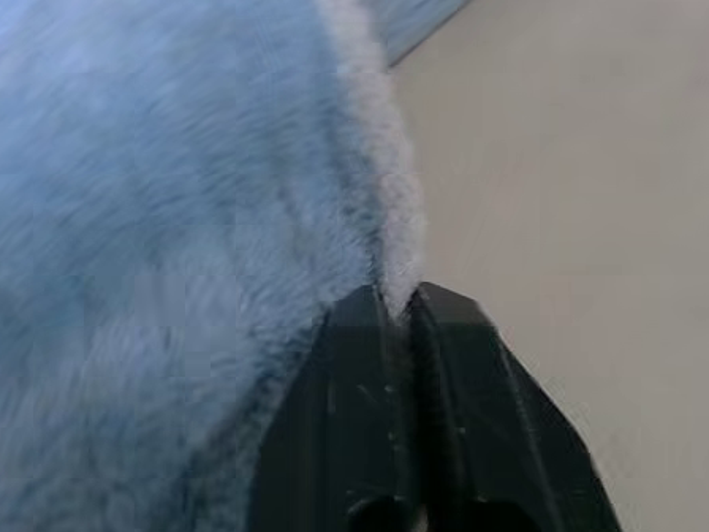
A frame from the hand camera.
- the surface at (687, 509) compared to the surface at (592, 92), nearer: The surface at (687, 509).
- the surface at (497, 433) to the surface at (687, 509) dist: 35 mm.
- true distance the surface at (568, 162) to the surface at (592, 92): 17 mm.
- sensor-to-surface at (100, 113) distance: 103 mm.
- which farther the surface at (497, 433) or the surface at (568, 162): The surface at (568, 162).
